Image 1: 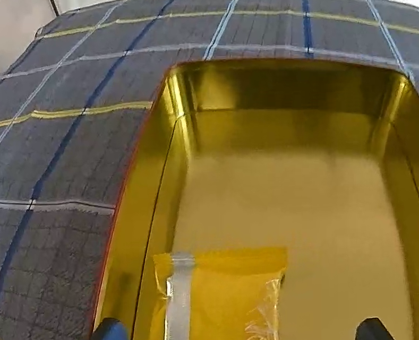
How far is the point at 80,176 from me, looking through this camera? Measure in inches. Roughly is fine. 10
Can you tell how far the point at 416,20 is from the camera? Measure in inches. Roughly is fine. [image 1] 16
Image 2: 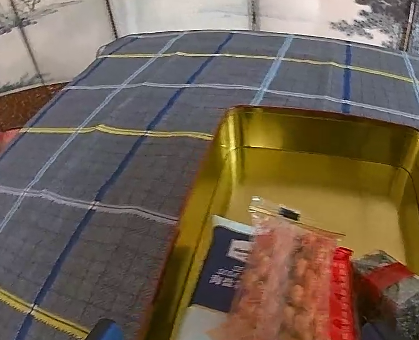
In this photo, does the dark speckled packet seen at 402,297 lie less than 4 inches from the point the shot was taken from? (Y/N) N
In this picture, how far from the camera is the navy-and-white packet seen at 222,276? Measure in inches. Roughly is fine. 7
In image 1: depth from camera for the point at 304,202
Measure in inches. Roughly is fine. 8
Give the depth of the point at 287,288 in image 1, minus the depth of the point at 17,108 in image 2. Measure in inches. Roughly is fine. -54
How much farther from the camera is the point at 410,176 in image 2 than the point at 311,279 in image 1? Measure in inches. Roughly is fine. 4
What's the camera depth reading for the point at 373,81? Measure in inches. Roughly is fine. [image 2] 16
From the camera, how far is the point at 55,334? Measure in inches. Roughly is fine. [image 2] 8
